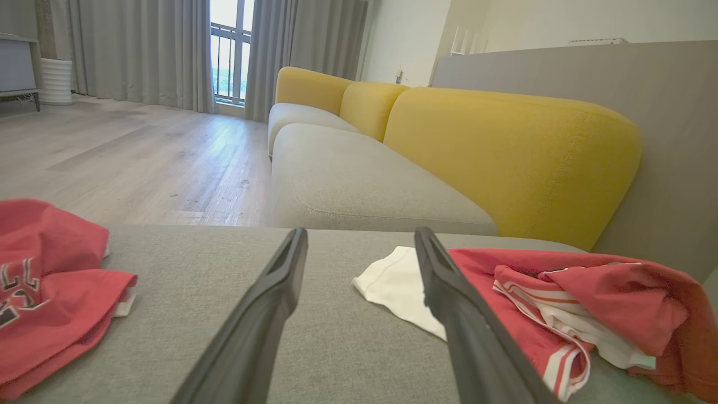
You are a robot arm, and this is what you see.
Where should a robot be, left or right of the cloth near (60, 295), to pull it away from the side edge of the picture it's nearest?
right
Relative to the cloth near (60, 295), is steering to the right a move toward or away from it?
away from
